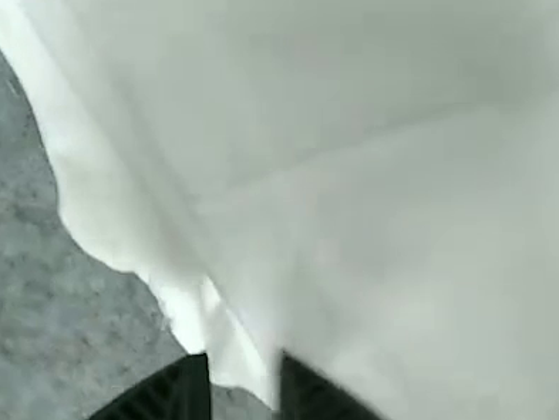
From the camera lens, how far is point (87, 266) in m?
0.158

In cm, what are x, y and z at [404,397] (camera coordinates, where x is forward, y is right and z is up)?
(15.9, 3.1, -4.7)

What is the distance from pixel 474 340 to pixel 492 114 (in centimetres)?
5.4

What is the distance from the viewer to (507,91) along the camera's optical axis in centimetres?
15.2

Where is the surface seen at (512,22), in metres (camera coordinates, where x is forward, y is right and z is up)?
(0.147, 0.050, 0.040)

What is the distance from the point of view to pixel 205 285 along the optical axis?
15.0 centimetres

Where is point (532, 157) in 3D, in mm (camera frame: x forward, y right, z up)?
(155, 59, 12)

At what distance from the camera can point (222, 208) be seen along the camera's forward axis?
0.148 metres

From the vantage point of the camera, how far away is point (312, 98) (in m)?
0.148

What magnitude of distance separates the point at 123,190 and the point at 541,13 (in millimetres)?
100

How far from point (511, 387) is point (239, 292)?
0.072 metres

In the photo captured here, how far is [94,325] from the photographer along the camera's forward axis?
0.162m

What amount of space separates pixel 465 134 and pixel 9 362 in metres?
0.128

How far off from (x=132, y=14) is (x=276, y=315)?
7.5 centimetres

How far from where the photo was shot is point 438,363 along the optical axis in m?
0.158

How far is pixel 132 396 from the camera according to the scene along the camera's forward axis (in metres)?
0.112

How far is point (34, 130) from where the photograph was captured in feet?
0.483

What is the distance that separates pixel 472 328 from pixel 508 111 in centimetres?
5.1
